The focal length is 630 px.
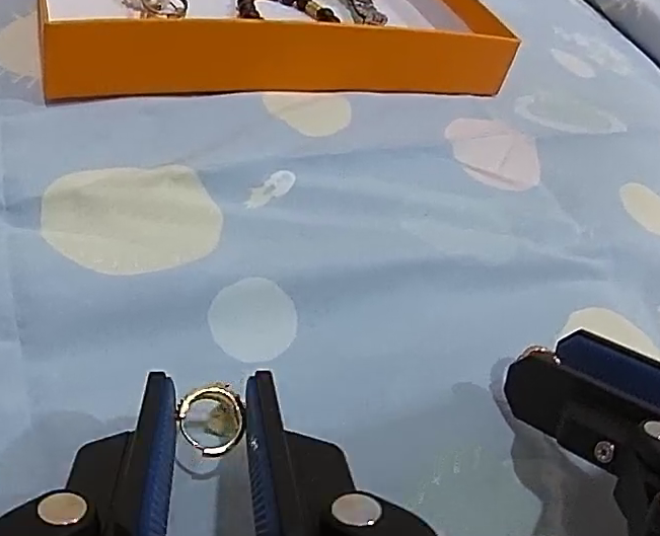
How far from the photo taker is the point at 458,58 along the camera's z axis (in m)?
0.26

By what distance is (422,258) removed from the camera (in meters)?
0.20

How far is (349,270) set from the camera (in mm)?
188

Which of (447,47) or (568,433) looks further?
(447,47)

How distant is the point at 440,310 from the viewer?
0.615 ft

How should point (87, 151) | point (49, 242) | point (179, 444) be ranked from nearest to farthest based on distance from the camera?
point (179, 444) → point (49, 242) → point (87, 151)

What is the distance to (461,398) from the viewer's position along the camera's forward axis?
169mm

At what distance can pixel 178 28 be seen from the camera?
0.20 meters

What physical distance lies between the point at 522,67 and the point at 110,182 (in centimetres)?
23.4

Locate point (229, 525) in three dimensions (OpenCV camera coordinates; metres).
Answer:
(-0.020, 0.058, 0.130)

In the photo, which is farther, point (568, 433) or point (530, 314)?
point (530, 314)

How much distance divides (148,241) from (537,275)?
0.429ft

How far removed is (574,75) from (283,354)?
0.867ft

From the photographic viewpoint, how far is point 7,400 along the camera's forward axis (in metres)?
0.13

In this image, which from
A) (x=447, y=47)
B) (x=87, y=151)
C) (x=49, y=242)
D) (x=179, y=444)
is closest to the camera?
(x=179, y=444)

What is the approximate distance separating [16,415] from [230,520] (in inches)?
2.19

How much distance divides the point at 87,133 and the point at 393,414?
0.440ft

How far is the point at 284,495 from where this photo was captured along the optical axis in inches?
3.50

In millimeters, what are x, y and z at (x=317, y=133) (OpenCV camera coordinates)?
(-4, -49, 227)

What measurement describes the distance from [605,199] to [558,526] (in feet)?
0.51

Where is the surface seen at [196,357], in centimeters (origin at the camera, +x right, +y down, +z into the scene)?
(-3.4, 2.3, 15.5)

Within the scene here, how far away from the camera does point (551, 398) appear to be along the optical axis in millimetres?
153

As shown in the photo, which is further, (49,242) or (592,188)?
(592,188)
